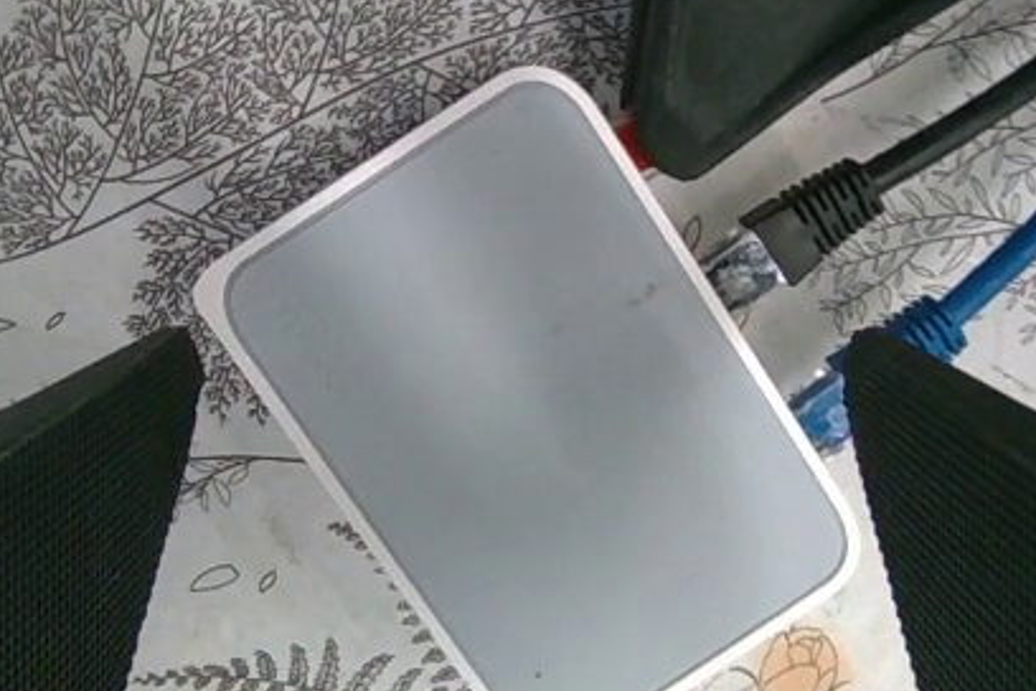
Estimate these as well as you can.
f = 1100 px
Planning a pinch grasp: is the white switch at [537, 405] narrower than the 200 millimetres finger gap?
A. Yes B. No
A. Yes
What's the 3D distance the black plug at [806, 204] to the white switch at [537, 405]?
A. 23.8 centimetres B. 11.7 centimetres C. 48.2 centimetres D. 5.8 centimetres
D. 5.8 centimetres
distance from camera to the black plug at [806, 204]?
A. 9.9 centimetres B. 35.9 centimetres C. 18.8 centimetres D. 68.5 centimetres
C. 18.8 centimetres
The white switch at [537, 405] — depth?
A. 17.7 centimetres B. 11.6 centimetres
A. 17.7 centimetres
